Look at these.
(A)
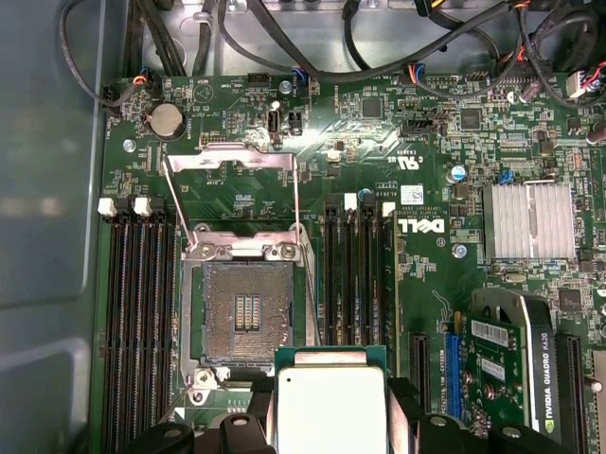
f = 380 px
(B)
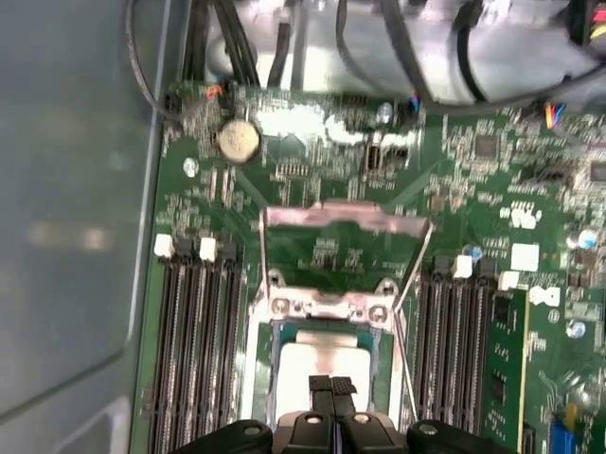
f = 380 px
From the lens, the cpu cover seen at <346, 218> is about 18.3 cm away.
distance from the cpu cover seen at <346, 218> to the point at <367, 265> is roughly 2.5 cm
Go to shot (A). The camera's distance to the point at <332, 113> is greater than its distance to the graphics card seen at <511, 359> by 7.8 cm.
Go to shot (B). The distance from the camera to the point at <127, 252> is 16.9 cm.
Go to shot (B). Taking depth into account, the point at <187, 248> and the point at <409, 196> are 10.9 cm apart.
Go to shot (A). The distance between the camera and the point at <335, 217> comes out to 21.1 cm.
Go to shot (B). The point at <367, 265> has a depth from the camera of 18.3 cm.
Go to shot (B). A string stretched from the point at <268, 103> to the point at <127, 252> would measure 9.8 cm.
